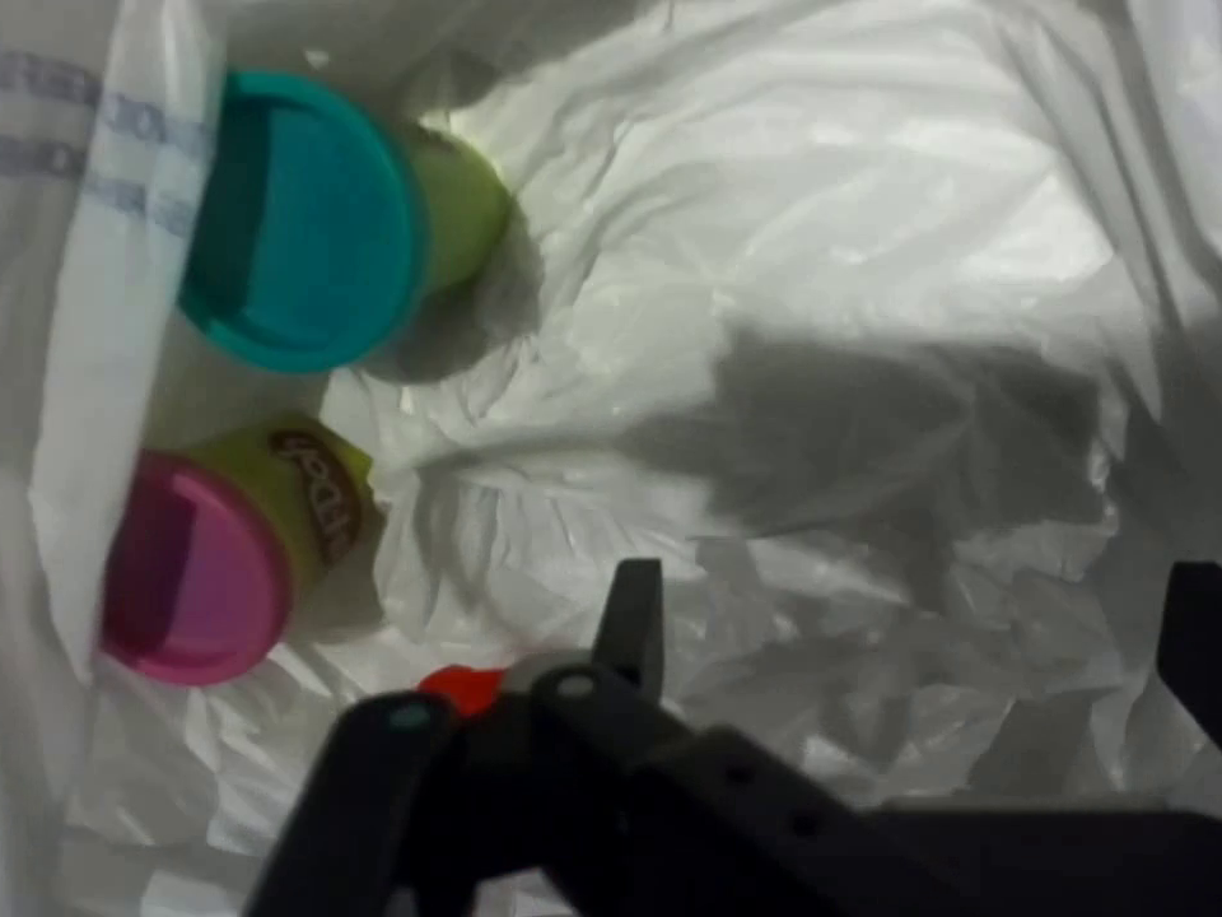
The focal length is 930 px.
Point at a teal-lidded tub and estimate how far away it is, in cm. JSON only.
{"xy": [322, 224], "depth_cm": 15.8}
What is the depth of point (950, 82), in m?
0.18
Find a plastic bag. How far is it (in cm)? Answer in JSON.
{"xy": [811, 228], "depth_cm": 19.0}
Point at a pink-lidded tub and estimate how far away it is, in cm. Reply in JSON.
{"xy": [232, 548], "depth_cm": 18.1}
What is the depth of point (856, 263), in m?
0.19
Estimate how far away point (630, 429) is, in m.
0.20
